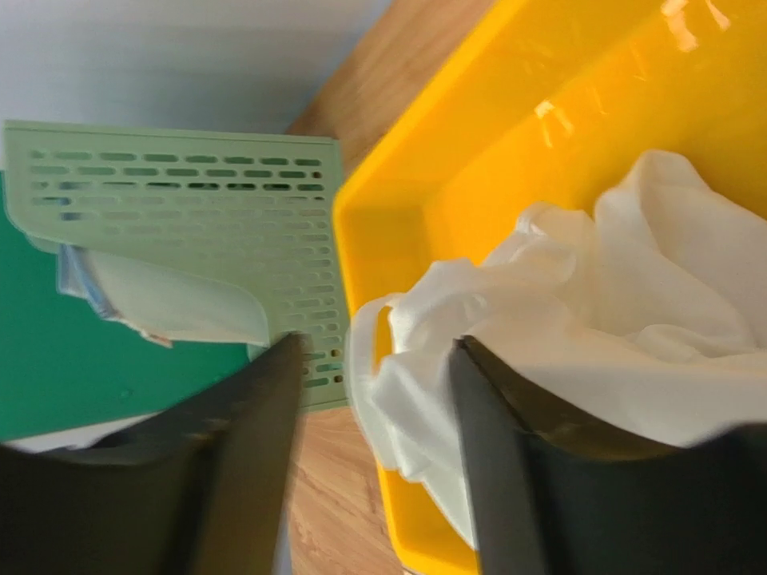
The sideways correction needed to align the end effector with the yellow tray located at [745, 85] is 13.3 cm to the right.
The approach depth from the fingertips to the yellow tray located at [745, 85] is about 9.1 cm.
